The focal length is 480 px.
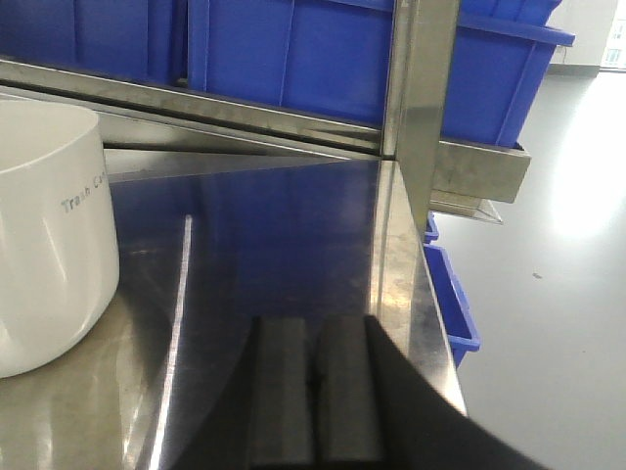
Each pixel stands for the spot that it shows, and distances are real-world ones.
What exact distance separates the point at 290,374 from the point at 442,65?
0.535 meters

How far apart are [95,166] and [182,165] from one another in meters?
0.285

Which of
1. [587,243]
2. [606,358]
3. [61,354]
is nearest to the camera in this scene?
[61,354]

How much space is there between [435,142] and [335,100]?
0.479ft

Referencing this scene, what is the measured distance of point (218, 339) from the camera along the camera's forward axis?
300mm

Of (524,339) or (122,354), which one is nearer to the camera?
(122,354)

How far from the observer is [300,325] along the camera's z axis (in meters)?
0.103

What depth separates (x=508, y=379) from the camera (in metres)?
1.542

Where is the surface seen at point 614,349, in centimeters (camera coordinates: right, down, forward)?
(105.0, 45.1, 169.5)

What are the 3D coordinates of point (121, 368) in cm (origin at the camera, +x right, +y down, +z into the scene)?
(-10.7, 8.4, 27.5)

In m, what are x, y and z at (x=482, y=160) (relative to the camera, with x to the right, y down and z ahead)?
(0.228, -0.079, 0.650)

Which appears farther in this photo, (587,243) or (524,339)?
(587,243)

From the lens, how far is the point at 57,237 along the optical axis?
9.82 inches

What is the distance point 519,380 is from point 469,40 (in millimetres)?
1272

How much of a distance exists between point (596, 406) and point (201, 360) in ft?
5.083

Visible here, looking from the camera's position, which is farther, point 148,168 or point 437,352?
point 148,168

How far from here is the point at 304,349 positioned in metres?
0.096

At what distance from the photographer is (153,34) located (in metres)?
0.683

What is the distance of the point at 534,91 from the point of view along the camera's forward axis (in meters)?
0.621

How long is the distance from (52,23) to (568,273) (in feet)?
7.024

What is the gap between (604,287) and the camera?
206.3 cm

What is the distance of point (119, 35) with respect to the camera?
26.68 inches

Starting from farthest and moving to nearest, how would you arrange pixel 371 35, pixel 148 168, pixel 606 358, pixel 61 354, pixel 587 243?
pixel 587 243 → pixel 606 358 → pixel 371 35 → pixel 148 168 → pixel 61 354
